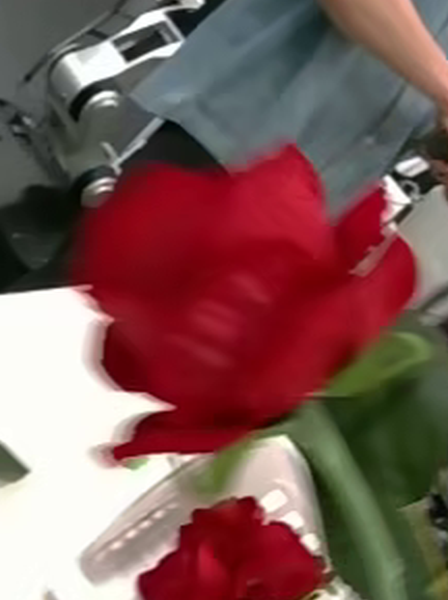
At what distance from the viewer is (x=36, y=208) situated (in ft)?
7.24

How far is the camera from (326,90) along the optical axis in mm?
1233

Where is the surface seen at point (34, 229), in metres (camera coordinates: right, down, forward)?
(-0.502, -0.187, 2.124)

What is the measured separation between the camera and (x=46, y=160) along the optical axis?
2455 mm

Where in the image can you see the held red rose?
[243, 295]

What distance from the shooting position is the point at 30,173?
2.33m

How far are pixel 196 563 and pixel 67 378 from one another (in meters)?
0.24

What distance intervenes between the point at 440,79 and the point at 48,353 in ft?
2.16

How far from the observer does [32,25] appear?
12.300 feet

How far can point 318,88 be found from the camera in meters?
1.23

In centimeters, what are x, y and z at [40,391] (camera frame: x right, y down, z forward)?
(-16.6, 8.3, 72.3)

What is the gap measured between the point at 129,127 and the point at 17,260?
0.45 meters

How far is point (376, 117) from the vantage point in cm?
127.2

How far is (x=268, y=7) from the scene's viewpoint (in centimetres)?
121.0
